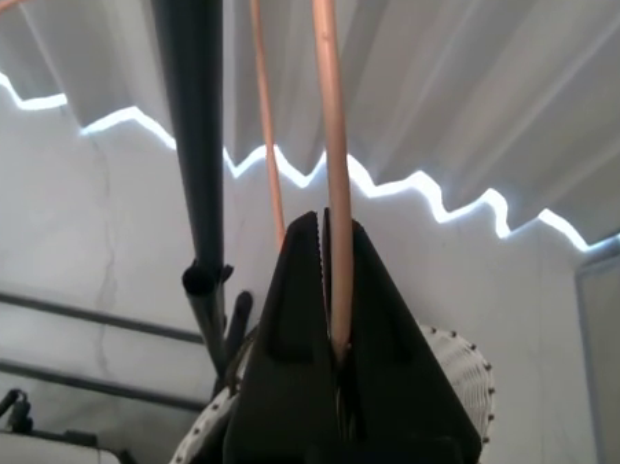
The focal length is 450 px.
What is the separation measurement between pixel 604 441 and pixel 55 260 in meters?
1.357

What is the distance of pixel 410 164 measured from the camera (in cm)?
109.6

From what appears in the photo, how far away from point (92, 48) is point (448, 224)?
0.964 meters

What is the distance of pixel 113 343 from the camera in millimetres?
974

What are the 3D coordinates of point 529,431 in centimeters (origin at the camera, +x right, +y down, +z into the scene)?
(51.6, 47.1, 106.3)

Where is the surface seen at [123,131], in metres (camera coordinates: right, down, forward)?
(-0.490, -0.265, 1.142)

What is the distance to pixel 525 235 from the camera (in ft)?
4.115

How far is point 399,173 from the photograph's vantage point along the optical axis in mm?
1134

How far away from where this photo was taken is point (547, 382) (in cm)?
112.2

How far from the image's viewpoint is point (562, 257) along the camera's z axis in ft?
4.112

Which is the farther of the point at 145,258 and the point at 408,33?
the point at 145,258

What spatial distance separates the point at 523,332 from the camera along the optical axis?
1156 mm

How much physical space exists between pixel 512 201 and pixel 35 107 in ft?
4.109

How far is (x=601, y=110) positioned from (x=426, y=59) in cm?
32.6

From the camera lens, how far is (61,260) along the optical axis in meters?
1.021

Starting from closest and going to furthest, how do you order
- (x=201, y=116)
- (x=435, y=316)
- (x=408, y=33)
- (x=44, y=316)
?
1. (x=201, y=116)
2. (x=408, y=33)
3. (x=44, y=316)
4. (x=435, y=316)

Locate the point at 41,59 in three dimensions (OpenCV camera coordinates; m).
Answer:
(-0.614, -0.395, 0.984)

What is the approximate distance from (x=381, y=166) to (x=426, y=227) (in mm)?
223

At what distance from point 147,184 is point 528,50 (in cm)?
87.0

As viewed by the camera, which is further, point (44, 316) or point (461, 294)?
point (461, 294)

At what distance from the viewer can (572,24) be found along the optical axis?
69.1 centimetres

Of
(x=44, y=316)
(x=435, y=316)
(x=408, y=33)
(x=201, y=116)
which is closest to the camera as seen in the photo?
(x=201, y=116)

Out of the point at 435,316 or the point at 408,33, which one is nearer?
the point at 408,33
